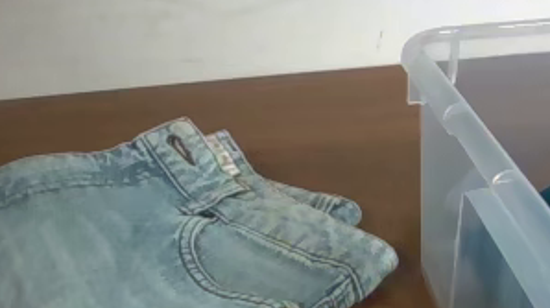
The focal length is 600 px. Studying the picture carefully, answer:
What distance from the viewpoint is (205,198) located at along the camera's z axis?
15.32 inches

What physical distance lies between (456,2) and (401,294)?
353mm

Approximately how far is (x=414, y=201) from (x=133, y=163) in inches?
7.67

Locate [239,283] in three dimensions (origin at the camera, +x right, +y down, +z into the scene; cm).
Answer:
(-2.0, 7.1, 32.5)

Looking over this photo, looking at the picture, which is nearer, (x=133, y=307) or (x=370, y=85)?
(x=133, y=307)

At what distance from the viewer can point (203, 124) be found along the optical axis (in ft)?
1.771

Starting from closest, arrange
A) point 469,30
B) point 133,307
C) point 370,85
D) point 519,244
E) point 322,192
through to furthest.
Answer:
1. point 519,244
2. point 133,307
3. point 469,30
4. point 322,192
5. point 370,85

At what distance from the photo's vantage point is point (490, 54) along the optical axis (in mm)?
327

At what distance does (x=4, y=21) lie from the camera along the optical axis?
575 mm

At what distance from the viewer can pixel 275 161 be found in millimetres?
481

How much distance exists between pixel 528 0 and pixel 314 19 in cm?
20.3

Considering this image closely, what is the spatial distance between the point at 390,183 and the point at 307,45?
217 mm

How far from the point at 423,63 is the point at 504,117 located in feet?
0.267

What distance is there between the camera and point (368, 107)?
55.3 cm

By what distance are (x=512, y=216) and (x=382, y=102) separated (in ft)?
1.236

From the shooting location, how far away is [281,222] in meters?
0.365

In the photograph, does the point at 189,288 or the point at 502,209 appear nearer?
the point at 502,209

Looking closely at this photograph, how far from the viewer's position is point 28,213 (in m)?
0.340

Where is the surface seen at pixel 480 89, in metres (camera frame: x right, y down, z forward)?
(0.108, -0.034, 0.335)

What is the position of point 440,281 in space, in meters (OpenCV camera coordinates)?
(0.087, 0.068, 0.327)

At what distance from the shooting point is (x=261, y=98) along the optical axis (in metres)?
0.580

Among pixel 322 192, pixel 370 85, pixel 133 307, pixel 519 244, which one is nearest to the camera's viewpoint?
pixel 519 244

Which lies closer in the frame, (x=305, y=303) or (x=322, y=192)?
(x=305, y=303)
